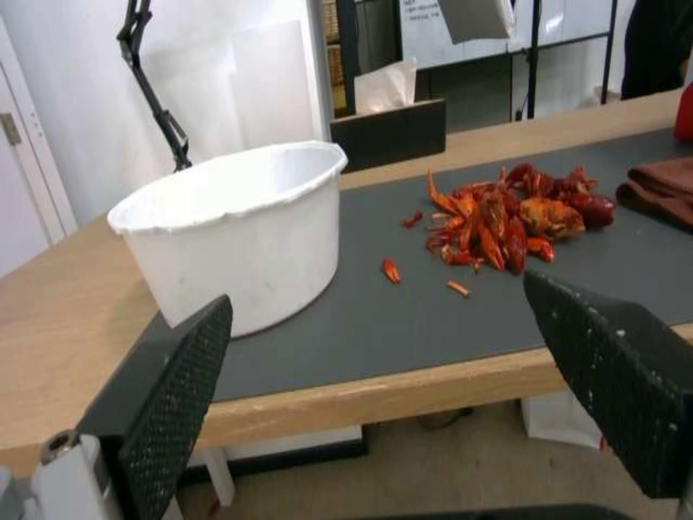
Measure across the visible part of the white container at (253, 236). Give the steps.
Physical size ≈ 18.0 cm
Endpoints: (145, 279), (338, 204)
Size in pixels = sqrt((338 - 145)^2 + (279 - 204)^2) = 207 px
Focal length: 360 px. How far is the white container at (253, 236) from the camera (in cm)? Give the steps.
Depth = focal length * physical size / size in pixels = 360 * 18.0 / 207 = 31.3 cm
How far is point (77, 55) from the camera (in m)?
0.786
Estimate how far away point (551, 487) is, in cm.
100.4
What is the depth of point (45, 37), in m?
0.771
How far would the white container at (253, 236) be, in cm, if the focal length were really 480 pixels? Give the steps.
Depth = focal length * physical size / size in pixels = 480 * 18.0 / 207 = 41.7 cm
